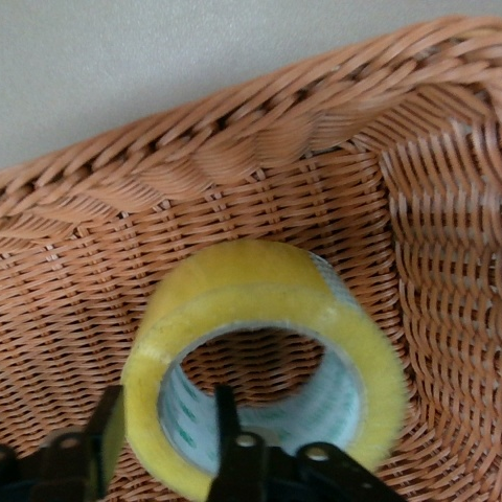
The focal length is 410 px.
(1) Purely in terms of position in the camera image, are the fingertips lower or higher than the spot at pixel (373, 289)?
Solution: Lower
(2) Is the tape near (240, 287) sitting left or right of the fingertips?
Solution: right
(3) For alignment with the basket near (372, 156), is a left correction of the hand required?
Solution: No
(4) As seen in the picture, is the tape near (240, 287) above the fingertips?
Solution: Yes
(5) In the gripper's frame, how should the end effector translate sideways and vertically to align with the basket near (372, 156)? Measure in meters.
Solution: right by 0.086 and up by 0.103
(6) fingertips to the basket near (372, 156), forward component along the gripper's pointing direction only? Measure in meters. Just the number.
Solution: 0.015
